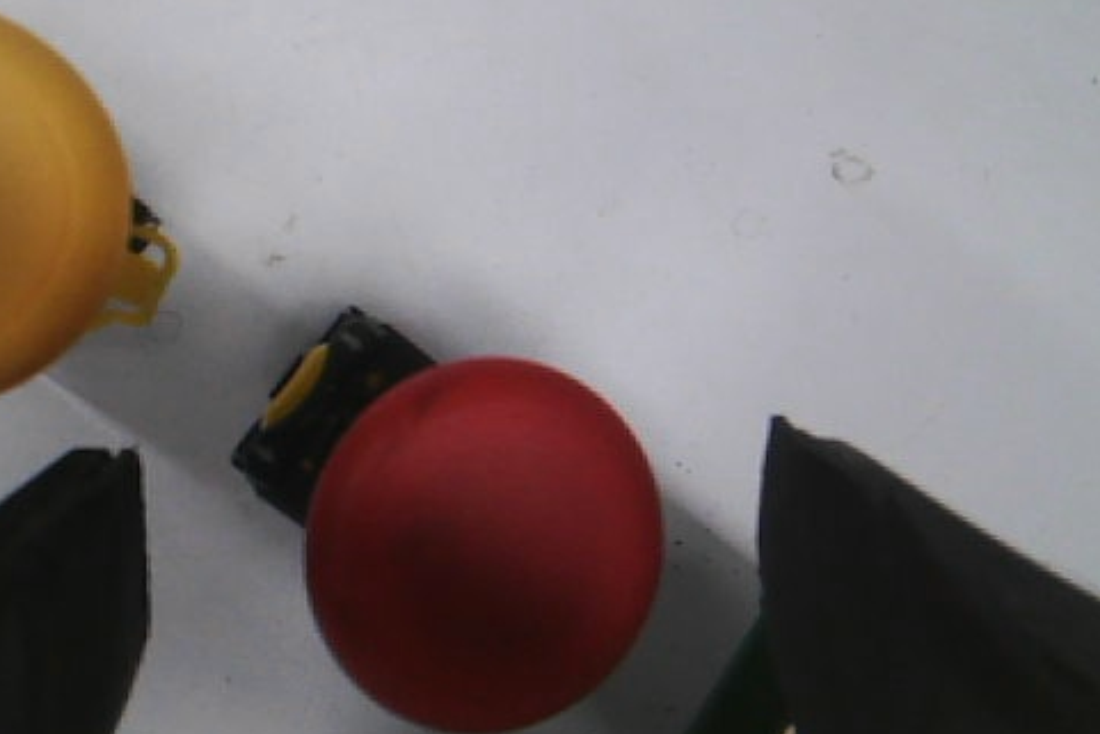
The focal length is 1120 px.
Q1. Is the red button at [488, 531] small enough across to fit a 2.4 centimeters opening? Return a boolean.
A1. false

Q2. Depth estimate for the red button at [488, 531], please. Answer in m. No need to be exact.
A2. 0.12 meters

